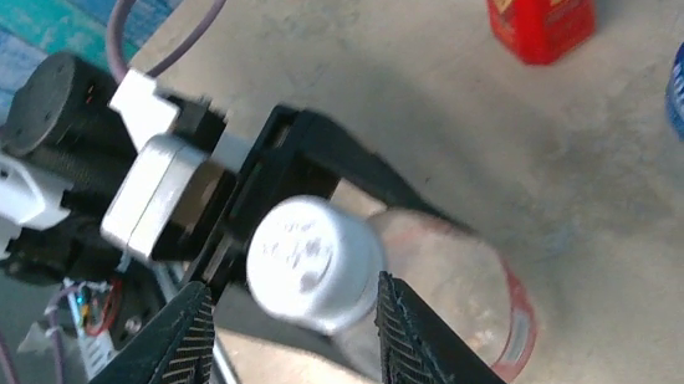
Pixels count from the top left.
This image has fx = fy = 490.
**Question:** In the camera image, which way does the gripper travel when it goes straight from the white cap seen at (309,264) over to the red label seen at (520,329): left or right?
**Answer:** Right

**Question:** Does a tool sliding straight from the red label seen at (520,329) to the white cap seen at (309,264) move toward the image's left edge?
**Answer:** Yes

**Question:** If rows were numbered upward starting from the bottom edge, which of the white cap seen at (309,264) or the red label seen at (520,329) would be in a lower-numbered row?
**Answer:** The red label

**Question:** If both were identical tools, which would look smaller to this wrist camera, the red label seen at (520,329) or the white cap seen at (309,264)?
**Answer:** The red label

